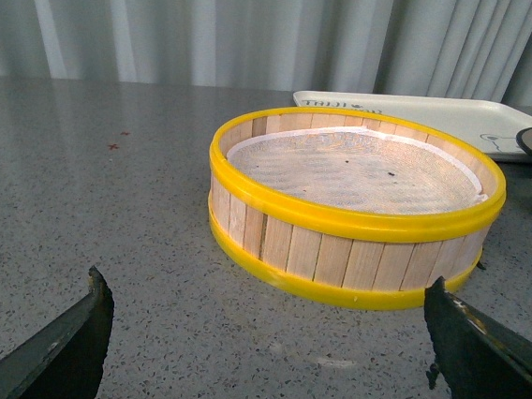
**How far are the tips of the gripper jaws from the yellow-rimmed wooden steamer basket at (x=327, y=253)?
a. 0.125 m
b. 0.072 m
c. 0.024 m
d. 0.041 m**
a. 0.125 m

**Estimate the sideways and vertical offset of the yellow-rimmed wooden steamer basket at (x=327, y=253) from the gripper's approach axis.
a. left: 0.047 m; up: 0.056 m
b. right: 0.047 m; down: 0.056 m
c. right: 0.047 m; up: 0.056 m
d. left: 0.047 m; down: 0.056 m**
b. right: 0.047 m; down: 0.056 m

